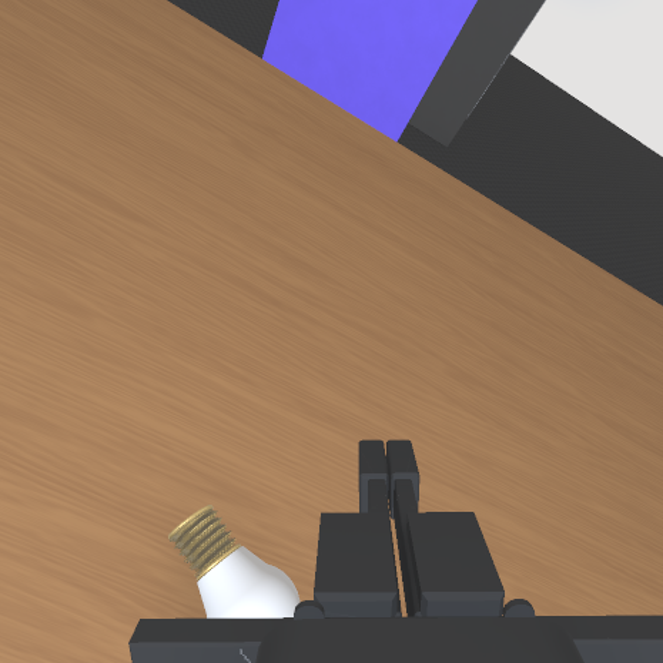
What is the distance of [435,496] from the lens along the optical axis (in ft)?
1.121

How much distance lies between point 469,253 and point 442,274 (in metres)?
0.063

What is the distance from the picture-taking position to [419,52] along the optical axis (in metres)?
1.503

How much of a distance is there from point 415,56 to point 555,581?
1.526m

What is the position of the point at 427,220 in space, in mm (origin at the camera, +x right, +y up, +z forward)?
(101, 117, 540)

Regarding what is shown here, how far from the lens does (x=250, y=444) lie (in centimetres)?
31.2

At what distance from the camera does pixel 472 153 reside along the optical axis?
2.701 metres

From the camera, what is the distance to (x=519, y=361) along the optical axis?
0.465 m

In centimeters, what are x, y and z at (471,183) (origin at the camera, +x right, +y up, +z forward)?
(68.4, 72.1, 250.0)

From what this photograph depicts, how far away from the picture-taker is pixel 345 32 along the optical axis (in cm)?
152.7

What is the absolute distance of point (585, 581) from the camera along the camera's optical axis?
349 mm

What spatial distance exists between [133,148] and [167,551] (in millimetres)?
316

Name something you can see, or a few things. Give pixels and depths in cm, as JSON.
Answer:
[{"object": "bulb", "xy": [231, 572], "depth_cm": 23.0}]

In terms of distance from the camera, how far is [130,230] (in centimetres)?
37.4

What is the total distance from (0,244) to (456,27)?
57.62 inches
